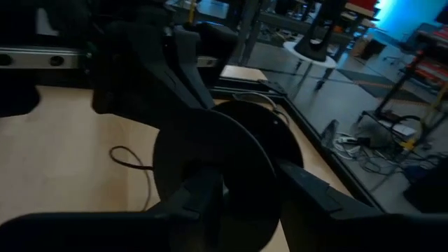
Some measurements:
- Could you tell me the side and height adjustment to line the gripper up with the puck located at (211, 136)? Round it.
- 2 centimeters left and 2 centimeters up.
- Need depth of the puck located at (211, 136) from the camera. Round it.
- The camera is 9 centimeters from the puck located at (211, 136).
